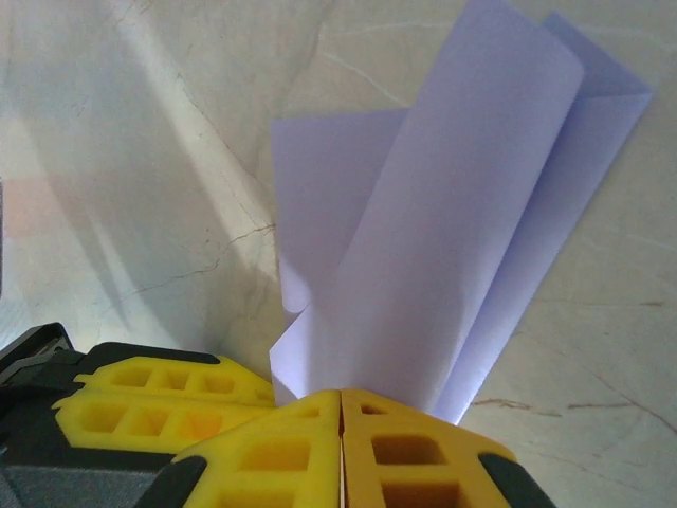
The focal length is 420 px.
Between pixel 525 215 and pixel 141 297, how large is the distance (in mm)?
162

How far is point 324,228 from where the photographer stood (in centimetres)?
10.1

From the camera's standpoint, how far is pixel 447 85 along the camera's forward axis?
7.1cm

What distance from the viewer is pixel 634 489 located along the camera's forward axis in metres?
0.07

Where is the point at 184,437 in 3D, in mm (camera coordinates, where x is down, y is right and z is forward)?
(45, -37, 102)

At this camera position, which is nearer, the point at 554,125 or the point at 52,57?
the point at 554,125

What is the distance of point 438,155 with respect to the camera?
7.4cm

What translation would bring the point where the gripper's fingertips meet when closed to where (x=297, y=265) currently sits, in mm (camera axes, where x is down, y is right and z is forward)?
(-33, -11, 17)

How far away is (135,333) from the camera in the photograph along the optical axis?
0.634 feet

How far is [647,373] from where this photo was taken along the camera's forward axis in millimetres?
64

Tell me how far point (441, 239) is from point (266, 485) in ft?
0.16

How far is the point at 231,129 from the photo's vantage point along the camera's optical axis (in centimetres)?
11.5

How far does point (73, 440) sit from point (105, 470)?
0.51 inches

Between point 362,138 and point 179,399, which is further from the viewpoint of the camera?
point 179,399

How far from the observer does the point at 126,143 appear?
15.5 cm

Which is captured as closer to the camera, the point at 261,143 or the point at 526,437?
the point at 526,437

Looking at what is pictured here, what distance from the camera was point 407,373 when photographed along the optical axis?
0.286 ft

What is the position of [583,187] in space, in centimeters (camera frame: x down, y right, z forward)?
(-1.1, 3.9, 6.4)

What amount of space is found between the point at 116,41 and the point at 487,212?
141mm

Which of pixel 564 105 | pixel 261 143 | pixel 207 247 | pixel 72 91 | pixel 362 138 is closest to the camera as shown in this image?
pixel 564 105

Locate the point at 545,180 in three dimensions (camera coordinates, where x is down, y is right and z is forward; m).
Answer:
(-0.012, 0.034, 0.067)

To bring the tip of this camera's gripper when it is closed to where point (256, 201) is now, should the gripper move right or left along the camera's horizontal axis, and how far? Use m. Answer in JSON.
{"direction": "left", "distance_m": 0.023}

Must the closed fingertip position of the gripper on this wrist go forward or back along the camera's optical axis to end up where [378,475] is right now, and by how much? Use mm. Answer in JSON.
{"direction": "back", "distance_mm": 34}

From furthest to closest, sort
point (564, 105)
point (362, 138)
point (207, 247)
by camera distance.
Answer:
point (207, 247) → point (362, 138) → point (564, 105)

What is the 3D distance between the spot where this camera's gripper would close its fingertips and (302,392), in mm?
22

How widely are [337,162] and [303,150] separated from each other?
0.01 meters
